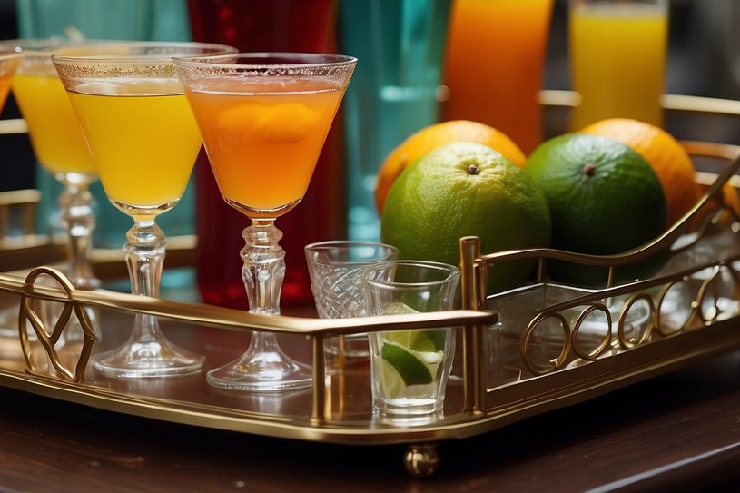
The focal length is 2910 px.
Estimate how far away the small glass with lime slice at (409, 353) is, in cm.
141.1
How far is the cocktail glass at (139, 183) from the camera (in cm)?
148.6
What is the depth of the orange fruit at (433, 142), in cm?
157.5
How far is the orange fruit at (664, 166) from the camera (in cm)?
158.8
